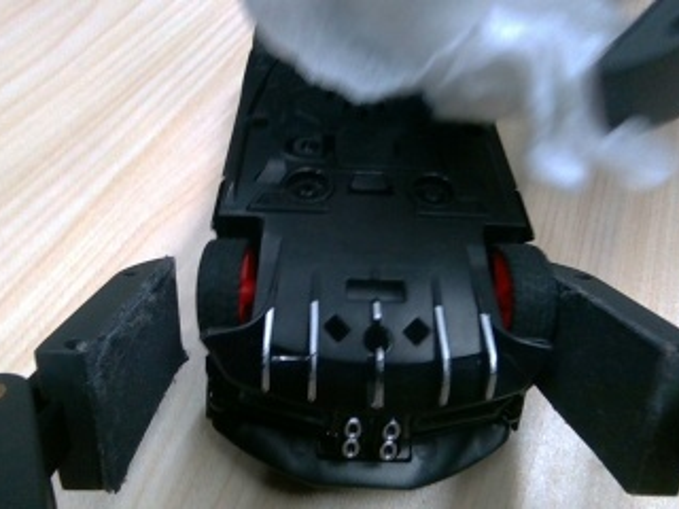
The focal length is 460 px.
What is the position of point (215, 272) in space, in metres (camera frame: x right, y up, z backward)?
(-0.022, -0.003, -0.079)

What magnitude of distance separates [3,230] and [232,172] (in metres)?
0.097

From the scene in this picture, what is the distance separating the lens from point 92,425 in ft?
0.201

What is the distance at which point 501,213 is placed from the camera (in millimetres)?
91

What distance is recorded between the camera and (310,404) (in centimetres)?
7.3

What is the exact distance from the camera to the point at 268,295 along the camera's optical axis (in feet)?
0.248

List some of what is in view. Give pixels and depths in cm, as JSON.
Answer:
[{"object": "black toy car", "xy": [368, 213], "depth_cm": 8.7}]

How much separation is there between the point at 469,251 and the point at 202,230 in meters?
0.086

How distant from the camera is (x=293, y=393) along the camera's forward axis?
0.072m

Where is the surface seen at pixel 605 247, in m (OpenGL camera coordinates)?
(0.078, 0.002, -0.140)

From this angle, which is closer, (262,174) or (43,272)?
(262,174)

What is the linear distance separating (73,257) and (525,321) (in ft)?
0.408

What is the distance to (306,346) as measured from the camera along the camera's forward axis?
7.1 centimetres

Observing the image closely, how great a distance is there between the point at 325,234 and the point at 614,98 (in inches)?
2.42

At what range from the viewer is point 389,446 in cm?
7.8

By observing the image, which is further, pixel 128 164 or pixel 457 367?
pixel 128 164

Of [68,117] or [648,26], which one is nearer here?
[648,26]

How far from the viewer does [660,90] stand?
8.9 centimetres
